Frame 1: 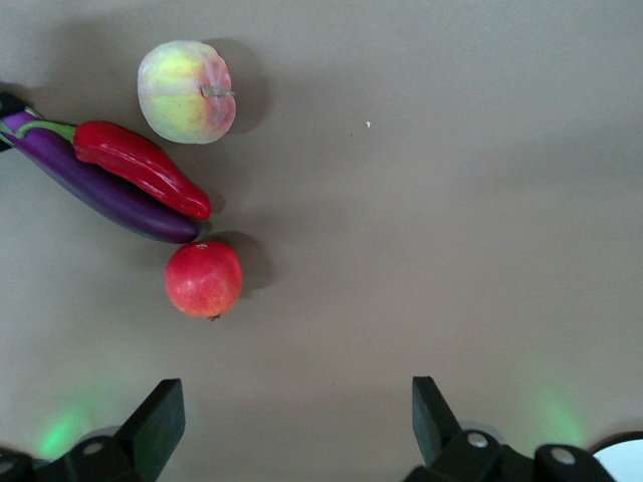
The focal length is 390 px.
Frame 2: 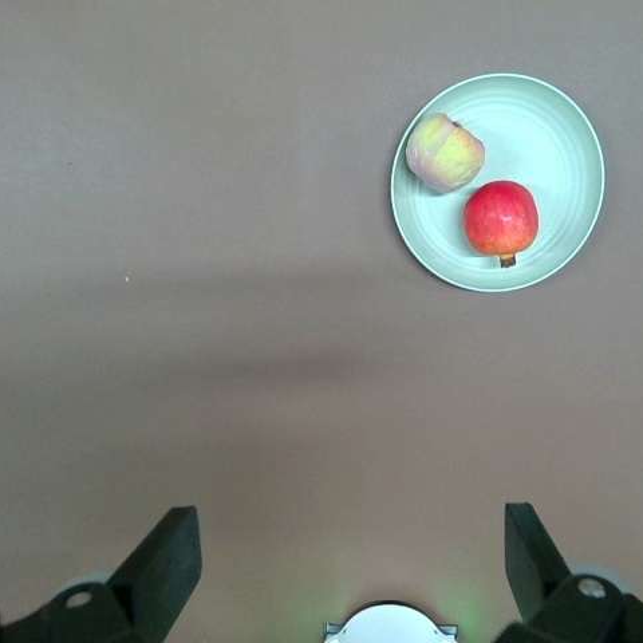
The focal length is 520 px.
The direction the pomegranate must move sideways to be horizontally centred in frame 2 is left.
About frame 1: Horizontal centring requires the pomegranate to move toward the right.
